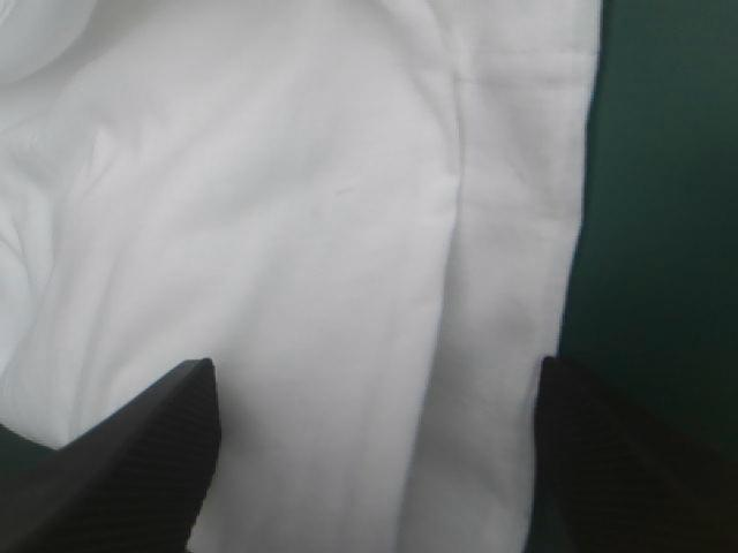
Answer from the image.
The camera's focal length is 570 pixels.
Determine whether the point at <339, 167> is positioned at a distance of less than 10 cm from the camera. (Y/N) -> N
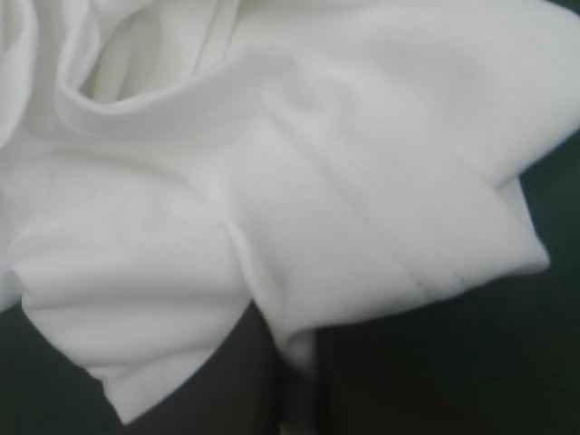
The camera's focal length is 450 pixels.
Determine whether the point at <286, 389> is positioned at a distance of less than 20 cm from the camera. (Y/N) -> Y
